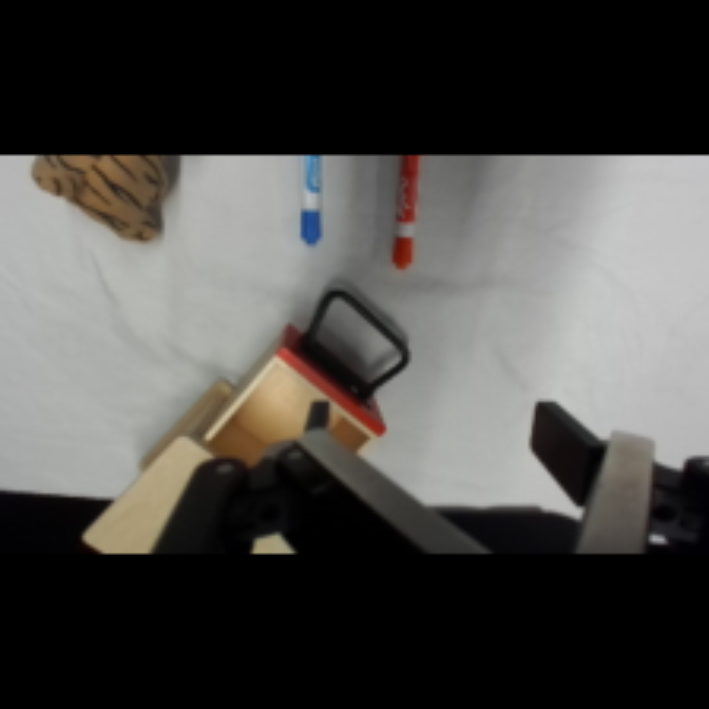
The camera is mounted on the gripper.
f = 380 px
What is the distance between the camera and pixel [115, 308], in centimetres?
Maybe 38 centimetres.
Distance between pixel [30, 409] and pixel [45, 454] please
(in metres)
I get 0.06 metres.
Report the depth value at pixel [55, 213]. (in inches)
Around 14 inches.
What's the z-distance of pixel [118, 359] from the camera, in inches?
Approximately 16 inches.
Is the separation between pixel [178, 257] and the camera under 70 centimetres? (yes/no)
Yes
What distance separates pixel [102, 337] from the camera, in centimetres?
Close to 39 centimetres.
